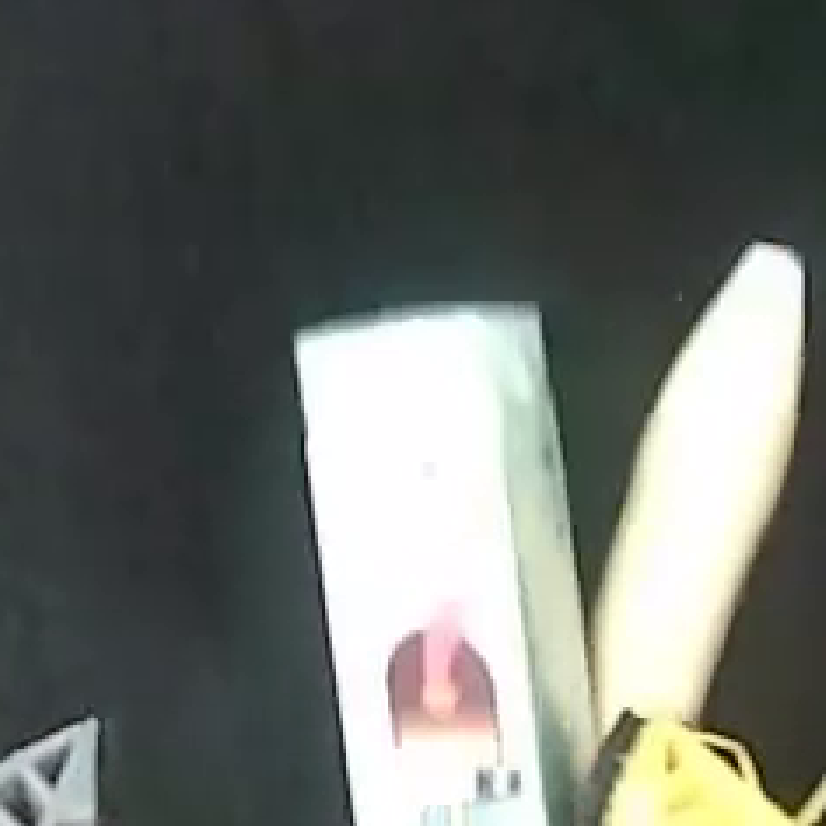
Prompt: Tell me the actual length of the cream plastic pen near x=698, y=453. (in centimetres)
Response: around 4.2 centimetres

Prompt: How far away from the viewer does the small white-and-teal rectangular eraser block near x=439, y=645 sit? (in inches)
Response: Its depth is about 5.1 inches.

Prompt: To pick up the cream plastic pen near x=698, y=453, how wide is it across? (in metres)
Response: roughly 0.012 metres

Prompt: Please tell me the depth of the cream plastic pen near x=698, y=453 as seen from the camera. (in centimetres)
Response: Roughly 13.6 centimetres.

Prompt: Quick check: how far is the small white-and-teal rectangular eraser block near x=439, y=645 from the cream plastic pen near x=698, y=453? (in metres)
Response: Around 0.028 metres.

